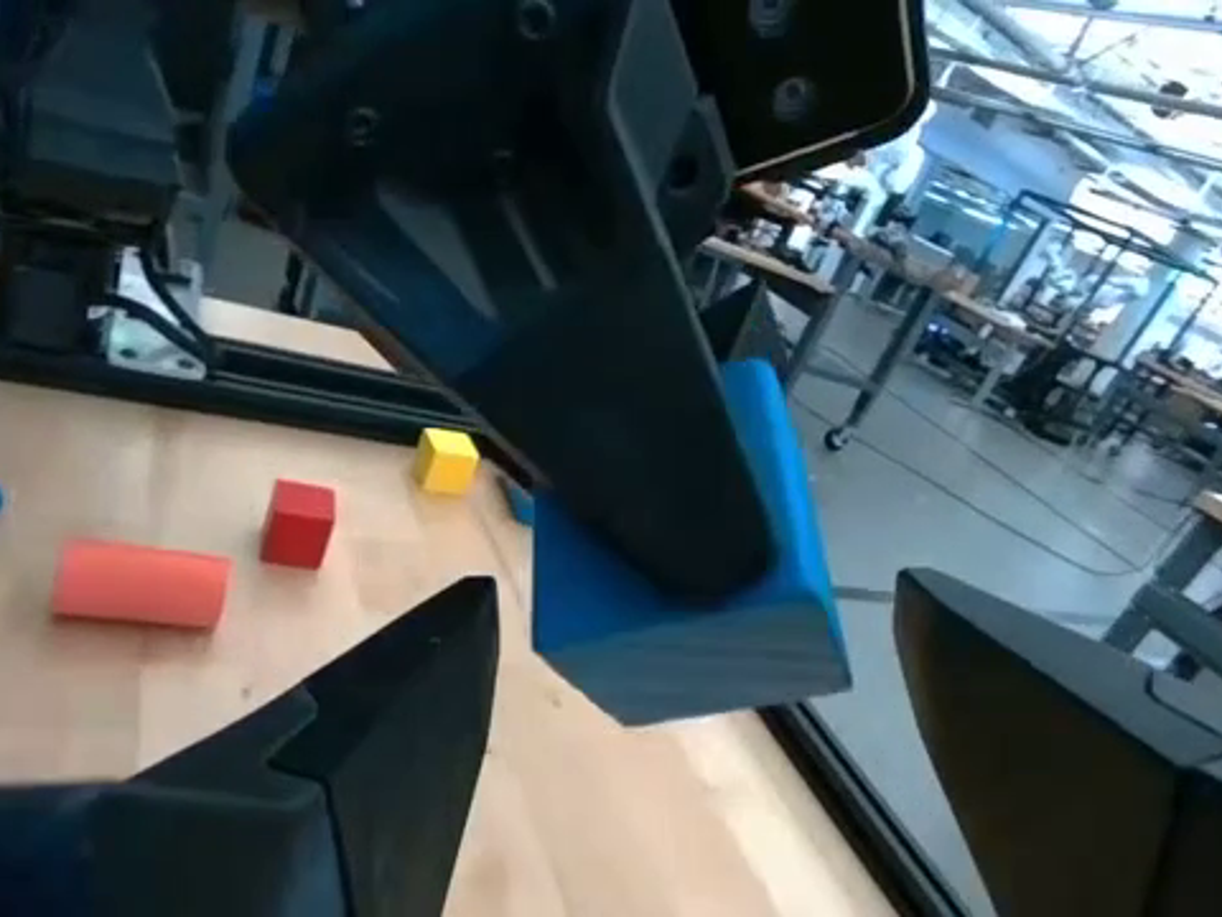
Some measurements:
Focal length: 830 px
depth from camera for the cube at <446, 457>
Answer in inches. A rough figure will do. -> 20
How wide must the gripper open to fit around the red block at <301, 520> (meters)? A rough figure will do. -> 0.03
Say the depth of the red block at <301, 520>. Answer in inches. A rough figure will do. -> 15
